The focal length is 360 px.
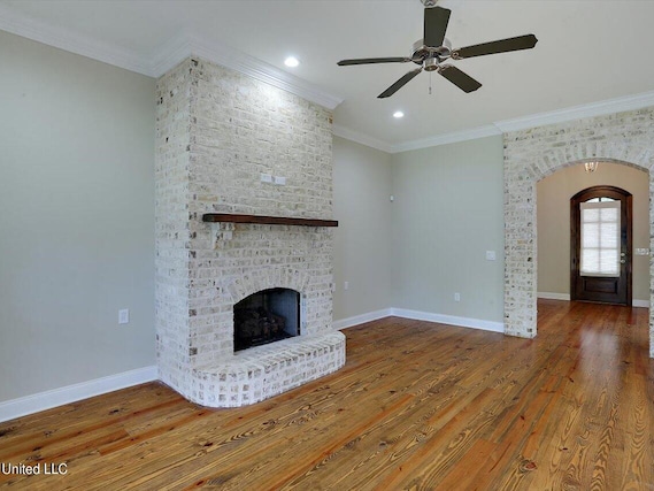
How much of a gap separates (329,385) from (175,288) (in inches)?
66.2

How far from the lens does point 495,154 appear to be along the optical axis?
17.5ft

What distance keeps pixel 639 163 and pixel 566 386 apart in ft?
9.52

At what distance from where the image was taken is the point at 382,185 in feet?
20.5

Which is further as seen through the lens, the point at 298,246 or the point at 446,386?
the point at 298,246

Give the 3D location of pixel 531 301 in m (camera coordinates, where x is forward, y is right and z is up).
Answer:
(4.94, 2.86, -0.79)

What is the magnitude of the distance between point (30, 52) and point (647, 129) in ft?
20.6

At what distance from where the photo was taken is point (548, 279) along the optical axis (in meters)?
8.36

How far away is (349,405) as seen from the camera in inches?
118

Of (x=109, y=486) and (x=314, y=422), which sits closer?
(x=109, y=486)

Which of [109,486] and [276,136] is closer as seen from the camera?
[109,486]

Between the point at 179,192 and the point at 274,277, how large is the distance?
1204 millimetres

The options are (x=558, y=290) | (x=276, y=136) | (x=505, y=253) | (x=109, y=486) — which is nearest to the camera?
(x=109, y=486)

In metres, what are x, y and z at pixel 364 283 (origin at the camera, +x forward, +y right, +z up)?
(5.91, 0.63, -0.63)

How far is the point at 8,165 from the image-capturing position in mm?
2788

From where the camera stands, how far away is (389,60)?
8.21 ft

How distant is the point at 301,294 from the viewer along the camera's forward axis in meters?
4.04

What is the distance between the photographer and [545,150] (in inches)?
191

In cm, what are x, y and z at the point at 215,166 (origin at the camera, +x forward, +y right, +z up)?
(326, -100, 71)

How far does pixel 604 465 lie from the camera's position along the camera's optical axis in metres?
2.16

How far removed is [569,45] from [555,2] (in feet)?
2.30

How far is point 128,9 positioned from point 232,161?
1320 mm

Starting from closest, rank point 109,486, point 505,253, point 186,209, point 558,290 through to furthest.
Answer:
point 109,486 → point 186,209 → point 505,253 → point 558,290
